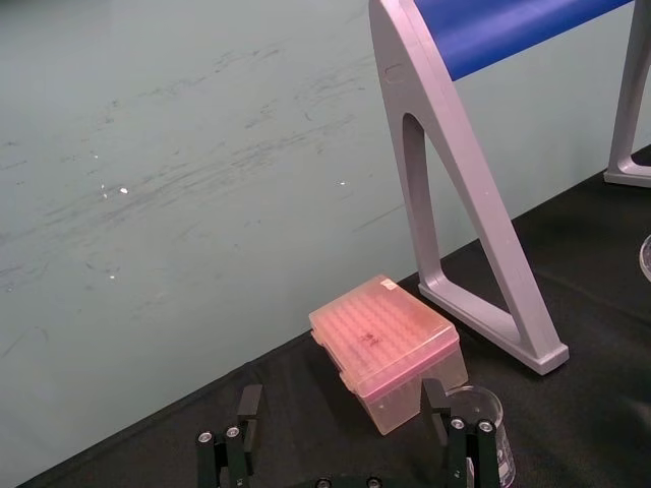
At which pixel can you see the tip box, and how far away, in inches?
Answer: (x=387, y=347), 11.1 inches
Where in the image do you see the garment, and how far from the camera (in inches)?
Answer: can't see any garment
